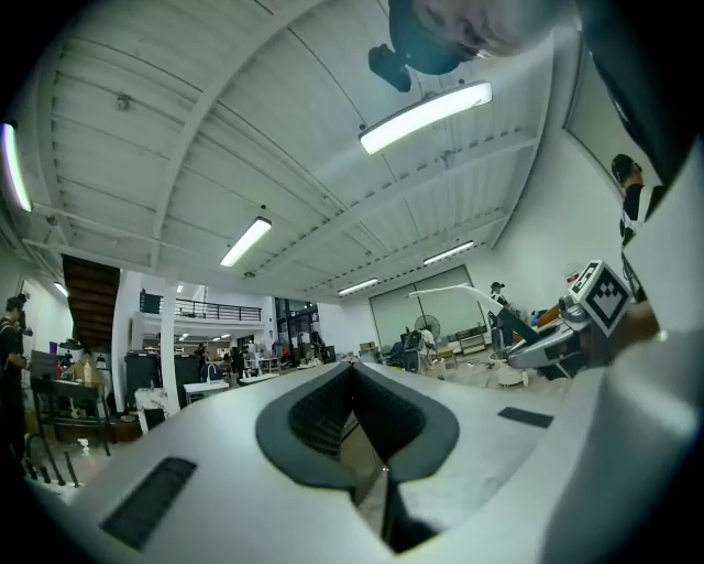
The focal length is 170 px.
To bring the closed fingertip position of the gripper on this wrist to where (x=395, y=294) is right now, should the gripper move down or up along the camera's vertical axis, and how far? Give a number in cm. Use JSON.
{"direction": "down", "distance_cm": 36.6}

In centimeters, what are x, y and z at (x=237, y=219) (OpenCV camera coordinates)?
(-150.6, -82.1, 186.7)

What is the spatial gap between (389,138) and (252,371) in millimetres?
4283

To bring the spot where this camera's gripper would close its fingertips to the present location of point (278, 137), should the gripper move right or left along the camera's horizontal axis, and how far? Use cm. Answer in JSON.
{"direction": "left", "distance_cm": 64.1}

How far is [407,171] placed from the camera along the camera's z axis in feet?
5.71

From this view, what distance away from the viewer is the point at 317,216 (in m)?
2.22

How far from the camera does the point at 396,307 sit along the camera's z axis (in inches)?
210.38

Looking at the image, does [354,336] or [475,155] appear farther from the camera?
[354,336]

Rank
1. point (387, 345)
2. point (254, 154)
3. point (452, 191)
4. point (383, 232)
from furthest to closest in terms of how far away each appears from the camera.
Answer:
point (387, 345), point (383, 232), point (452, 191), point (254, 154)

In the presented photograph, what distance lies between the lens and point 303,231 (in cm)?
245.8

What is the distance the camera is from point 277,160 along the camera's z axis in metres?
1.32

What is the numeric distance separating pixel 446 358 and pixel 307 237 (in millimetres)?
4242

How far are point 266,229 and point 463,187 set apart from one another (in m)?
2.86

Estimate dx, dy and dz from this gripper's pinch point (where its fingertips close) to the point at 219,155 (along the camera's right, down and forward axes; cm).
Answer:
(-121.8, -121.1, 95.2)

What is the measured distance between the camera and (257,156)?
122.1cm

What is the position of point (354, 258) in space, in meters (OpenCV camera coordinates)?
(0.070, -0.537, 3.725)

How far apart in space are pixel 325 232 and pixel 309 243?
32.2 cm

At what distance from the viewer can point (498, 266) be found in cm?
403.1

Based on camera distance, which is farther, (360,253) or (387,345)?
(387,345)

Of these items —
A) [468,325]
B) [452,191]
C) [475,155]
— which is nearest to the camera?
[475,155]

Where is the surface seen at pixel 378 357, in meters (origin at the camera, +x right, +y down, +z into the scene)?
(0.911, 2.519, 5.247)

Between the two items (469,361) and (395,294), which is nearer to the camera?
(469,361)

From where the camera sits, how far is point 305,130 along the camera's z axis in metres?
1.12

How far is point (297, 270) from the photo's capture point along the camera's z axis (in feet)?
12.13

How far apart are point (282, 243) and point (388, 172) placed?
6.393 ft

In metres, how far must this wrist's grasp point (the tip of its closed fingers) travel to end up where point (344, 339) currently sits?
5.77

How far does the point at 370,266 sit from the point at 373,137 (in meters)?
3.25
